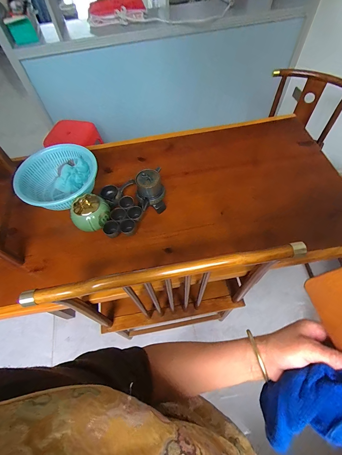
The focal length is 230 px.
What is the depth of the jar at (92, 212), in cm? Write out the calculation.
Endpoints: (70, 212), (110, 212)
Physical size ≈ 14.2 cm
Apparent size = 110 - 70 = 40 px
Depth = focal length · physical size / apparent size = 230 · 14.2 / 40 = 81.7 cm
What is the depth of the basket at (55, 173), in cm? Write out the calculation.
Endpoints: (13, 178), (96, 178)
Physical size ≈ 33.0 cm
Apparent size = 96 - 13 = 83 px
Depth = focal length · physical size / apparent size = 230 · 33.0 / 83 = 91.4 cm
